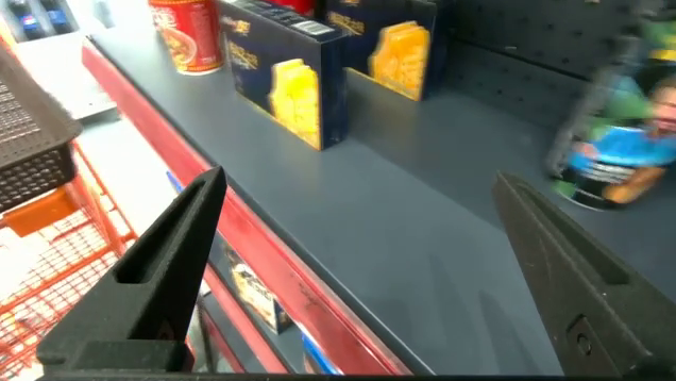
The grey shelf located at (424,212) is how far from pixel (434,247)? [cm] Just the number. 3.1
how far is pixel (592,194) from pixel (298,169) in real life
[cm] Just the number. 23.3
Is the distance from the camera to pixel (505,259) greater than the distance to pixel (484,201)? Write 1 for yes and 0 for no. 0
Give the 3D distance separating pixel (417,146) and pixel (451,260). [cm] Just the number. 12.0
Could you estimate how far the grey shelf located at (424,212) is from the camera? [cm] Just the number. 26.5
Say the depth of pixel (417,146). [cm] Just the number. 31.8
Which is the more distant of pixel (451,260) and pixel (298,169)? pixel (298,169)
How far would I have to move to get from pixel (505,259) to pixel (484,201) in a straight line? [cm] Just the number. 5.3
